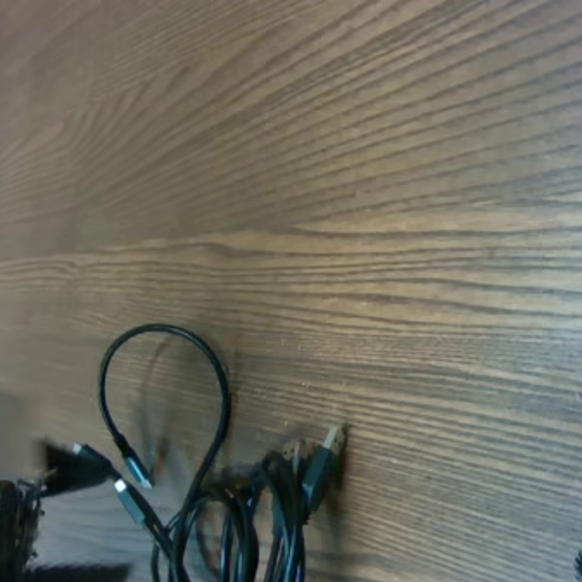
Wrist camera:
Input: Need depth of the plug at (323, 465) from the camera. Measure in cm. Tell me briefly.
Output: Estimated at 27.8 cm.
Input: How far sideways must you move the gripper to be aligned with the plug at (323, 465) in cm? Tell me briefly.
Output: Probably 0.3 cm to the right.
